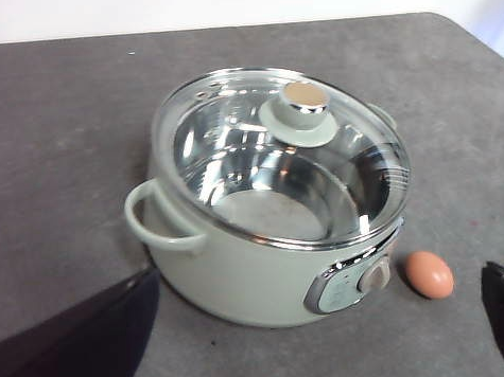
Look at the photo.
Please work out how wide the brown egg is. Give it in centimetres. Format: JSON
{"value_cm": 5.0}
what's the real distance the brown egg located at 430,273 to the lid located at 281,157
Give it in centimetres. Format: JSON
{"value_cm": 20.6}
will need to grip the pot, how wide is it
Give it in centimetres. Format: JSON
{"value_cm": 21.7}
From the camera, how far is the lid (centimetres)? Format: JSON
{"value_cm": 54.0}
